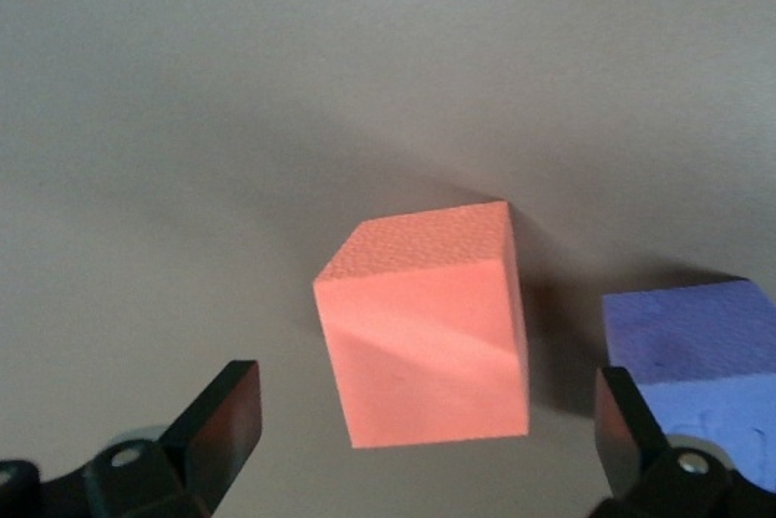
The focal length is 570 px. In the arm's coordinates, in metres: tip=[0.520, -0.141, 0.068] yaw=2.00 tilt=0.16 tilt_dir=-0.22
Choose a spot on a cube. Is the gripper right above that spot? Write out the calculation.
Cube: pixel (425, 323)
Spot straight below the gripper: (435, 371)
Gap right in the image ≈ -0.003 m
Gap up in the image ≈ 0.016 m
Image right, in the arm's axes = (cos(yaw), sin(yaw)) = (cos(2.00), sin(2.00)) = (-0.416, 0.909)
Image up, in the arm's axes = (-sin(yaw), cos(yaw)) = (-0.909, -0.416)
Move = gap right × image right + gap up × image up = -0.003 × (-0.416, 0.909) + 0.016 × (-0.909, -0.416) = (-0.013, -0.009) m
Target = tip + move = (0.520, -0.141) + (-0.013, -0.009) = (0.507, -0.150) m
Distance to move = √((-0.013)² + (-0.009)²) = 0.016 m
Lined up (within 0.02 m)? 0.016 < 0.02, so yes
